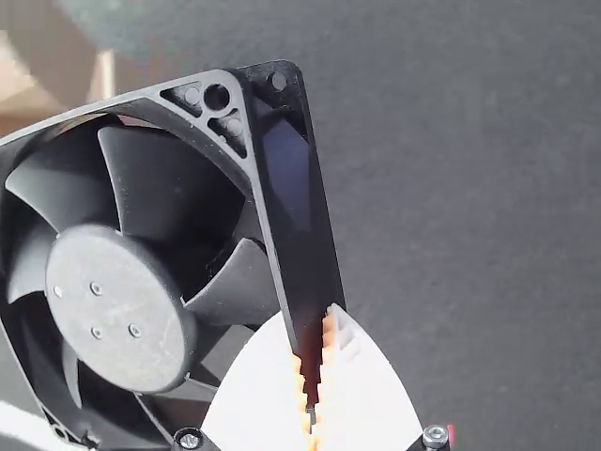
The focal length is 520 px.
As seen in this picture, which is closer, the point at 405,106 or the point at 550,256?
the point at 550,256

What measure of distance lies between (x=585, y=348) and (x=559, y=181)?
3.89 inches

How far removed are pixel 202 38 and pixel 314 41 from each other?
3.39 inches

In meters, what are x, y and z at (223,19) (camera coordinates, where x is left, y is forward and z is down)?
(0.059, 0.329, -0.152)

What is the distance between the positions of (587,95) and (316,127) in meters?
0.169

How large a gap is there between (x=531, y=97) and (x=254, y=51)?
7.06 inches

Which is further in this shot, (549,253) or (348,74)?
(348,74)

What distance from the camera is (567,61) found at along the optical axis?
0.249 meters

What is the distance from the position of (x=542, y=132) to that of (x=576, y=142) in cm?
2.2

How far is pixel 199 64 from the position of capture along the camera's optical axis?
1.109 feet

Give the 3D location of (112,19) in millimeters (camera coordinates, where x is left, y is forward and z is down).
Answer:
(164, 368, -182)

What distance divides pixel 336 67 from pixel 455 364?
19.3 centimetres

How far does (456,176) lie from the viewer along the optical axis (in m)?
0.281

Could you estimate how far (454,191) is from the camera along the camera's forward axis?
28.2 centimetres

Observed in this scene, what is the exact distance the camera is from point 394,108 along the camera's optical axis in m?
0.291

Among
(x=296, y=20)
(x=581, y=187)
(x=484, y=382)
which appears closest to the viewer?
(x=581, y=187)

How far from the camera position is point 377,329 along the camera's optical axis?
0.305 m

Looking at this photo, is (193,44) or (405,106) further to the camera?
(193,44)

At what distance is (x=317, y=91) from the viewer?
30.8 centimetres

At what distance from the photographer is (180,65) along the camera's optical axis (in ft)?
1.129

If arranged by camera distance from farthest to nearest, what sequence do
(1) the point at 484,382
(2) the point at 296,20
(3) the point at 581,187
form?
(2) the point at 296,20, (1) the point at 484,382, (3) the point at 581,187

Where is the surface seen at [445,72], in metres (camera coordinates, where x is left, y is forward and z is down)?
(-0.080, 0.278, -0.095)

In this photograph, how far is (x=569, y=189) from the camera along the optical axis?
256 mm
